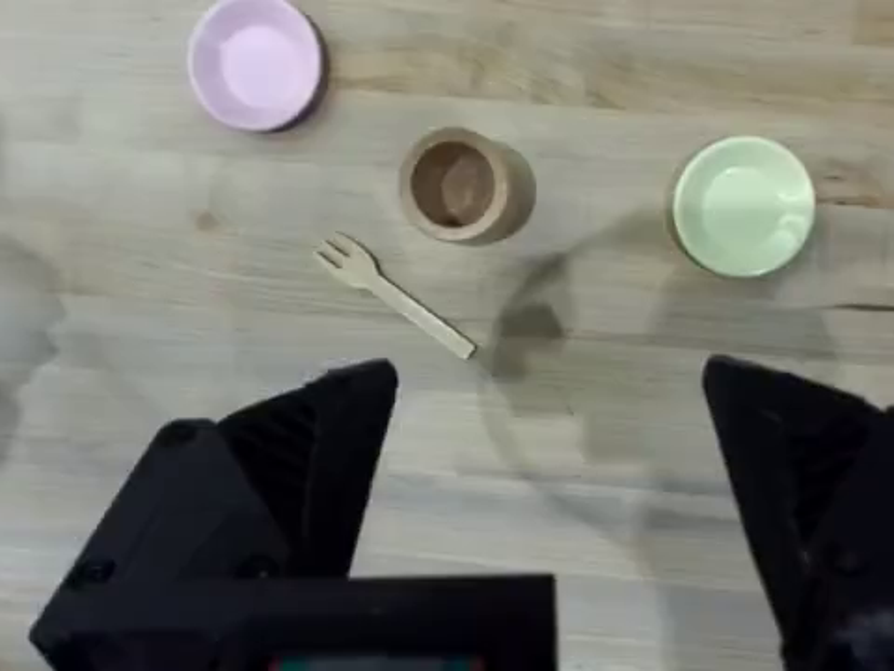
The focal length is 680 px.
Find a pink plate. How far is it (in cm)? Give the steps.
Pixel: (259, 62)
Opposite edges: (187, 67), (326, 67)
Size in pixels = 326 - 187 = 139 px
Actual size ≈ 8.3 cm
Distance = focal length · actual size / size in pixels = 680 · 8.3 / 139 = 40.6 cm
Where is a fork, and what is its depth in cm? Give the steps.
Pixel: (392, 301)
Opposite edges: (326, 240), (457, 356)
Size in pixels = √((457 - 326)² + (356 - 240)²) = 175 px
Actual size ≈ 10.7 cm
Distance = focal length · actual size / size in pixels = 680 · 10.7 / 175 = 41.6 cm
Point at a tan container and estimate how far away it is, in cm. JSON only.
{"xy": [459, 185], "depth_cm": 39.6}
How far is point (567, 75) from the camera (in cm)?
40.1
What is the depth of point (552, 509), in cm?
42.2
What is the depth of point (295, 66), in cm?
40.2
